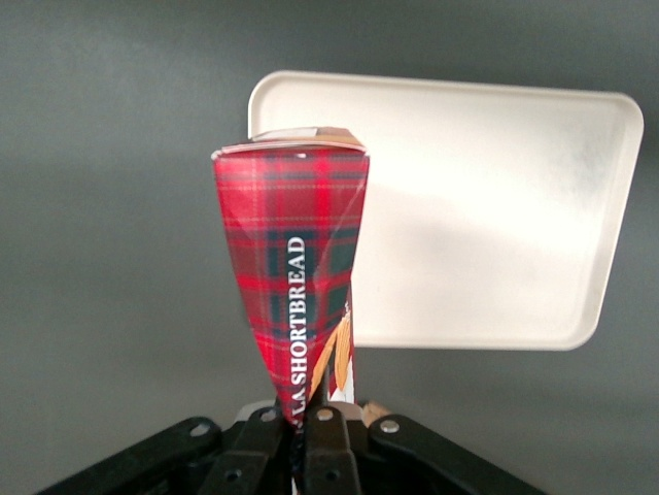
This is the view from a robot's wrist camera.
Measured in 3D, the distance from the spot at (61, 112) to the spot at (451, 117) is 36.4 cm.
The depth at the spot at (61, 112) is 36.4 cm.
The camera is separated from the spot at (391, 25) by 36.0 cm.
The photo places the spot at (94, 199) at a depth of 38.5 cm.
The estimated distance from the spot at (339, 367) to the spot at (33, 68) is 39.6 cm.
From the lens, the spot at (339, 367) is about 14.9 cm away.
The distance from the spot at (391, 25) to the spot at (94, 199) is 32.5 cm.
